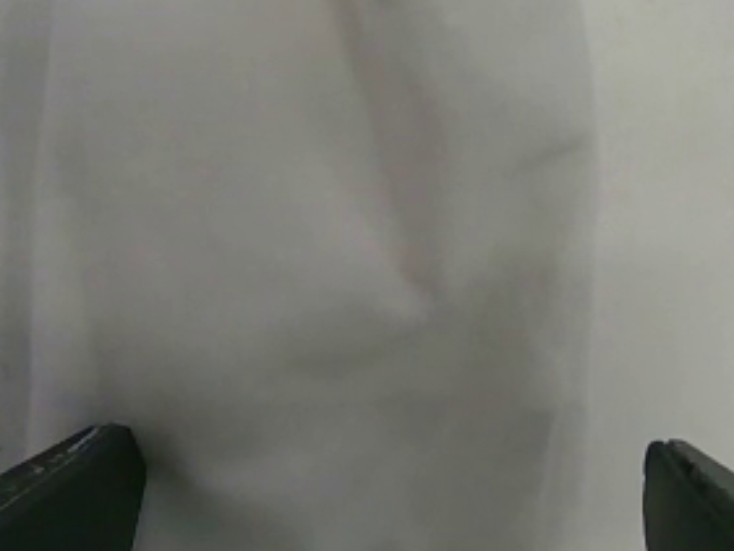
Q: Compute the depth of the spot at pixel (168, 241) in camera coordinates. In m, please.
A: 0.151 m
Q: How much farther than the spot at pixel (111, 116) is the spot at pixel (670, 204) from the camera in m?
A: 0.035 m
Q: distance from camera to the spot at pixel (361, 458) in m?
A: 0.164 m
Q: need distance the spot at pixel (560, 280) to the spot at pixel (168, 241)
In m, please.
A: 0.065 m
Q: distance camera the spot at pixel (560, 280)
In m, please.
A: 0.173 m
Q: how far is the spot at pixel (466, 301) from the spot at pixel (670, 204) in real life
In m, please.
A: 0.045 m
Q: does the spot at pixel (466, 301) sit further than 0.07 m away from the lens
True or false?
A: true
